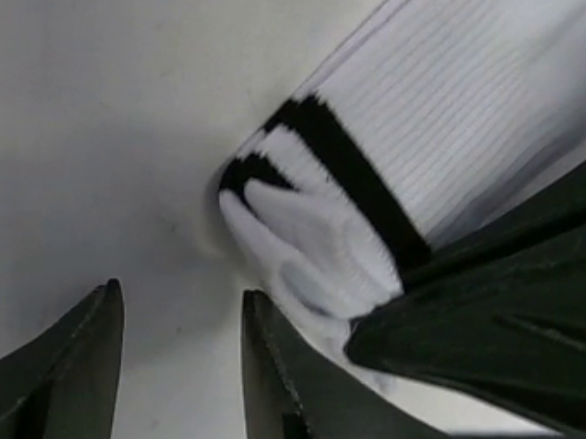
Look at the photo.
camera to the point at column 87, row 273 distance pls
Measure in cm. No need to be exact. It's about 14 centimetres away.
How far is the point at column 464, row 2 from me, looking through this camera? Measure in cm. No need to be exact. Maybe 17 centimetres.
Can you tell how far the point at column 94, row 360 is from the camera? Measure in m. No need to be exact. Roughly 0.11 metres from the viewpoint.
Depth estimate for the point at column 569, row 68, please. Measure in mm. 204 millimetres.
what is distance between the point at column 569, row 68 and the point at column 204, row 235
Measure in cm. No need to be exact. Best guess: 12 centimetres.
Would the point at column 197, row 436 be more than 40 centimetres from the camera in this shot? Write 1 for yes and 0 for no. 0
